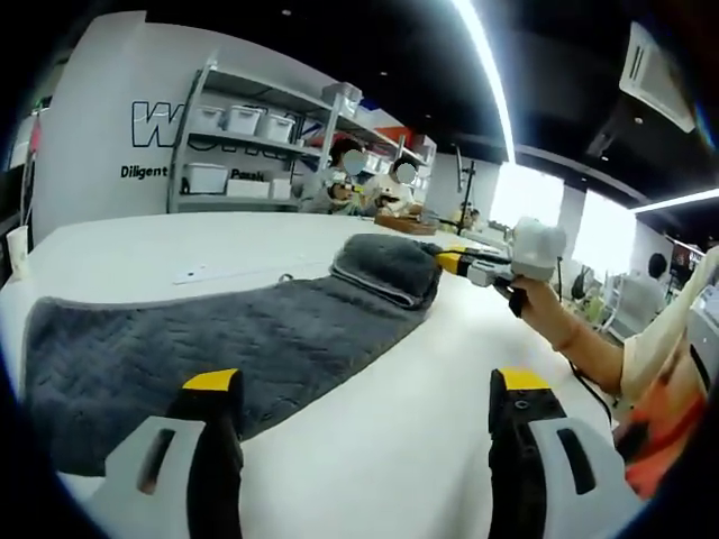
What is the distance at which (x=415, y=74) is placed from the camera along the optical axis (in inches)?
96.48

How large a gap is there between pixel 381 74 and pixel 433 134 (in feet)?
8.370

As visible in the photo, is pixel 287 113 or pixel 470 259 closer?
pixel 470 259

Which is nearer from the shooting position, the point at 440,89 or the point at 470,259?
the point at 470,259

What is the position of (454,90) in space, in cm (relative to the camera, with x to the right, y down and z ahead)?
(136.3, -269.8, 265.8)

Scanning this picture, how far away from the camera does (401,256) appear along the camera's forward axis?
36.3 cm

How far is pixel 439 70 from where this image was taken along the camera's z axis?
2197 millimetres

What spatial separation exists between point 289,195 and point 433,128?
12.672 ft

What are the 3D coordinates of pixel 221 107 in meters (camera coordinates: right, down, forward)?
(-1.457, -1.654, 1.686)

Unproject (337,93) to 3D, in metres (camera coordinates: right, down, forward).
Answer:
(-0.300, -1.968, 2.138)

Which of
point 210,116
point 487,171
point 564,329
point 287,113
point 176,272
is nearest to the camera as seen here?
point 564,329

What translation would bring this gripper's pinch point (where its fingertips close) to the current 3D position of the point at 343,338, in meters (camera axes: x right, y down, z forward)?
(-0.019, 0.021, 0.113)

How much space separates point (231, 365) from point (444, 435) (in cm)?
17.6

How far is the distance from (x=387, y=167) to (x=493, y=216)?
343.3 centimetres

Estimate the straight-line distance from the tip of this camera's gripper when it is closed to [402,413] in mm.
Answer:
83

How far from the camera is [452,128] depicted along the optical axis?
4.255 meters

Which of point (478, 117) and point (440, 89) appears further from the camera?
point (478, 117)

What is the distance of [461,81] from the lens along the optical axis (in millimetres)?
2335

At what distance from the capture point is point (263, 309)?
0.803ft

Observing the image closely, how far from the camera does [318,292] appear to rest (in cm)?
32.4

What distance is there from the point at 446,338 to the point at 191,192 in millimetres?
2219

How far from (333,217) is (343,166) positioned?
0.536 m

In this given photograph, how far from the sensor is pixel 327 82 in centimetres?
256.9

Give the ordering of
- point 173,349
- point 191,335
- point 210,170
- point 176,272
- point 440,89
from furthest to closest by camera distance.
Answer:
point 440,89 > point 210,170 > point 176,272 > point 191,335 > point 173,349

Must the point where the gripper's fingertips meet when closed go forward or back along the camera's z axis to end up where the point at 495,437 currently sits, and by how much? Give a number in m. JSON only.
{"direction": "back", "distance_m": 0.061}

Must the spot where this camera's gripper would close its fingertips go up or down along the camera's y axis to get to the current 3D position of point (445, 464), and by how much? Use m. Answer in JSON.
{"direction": "down", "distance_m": 0.086}

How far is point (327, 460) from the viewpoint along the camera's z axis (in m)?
0.112
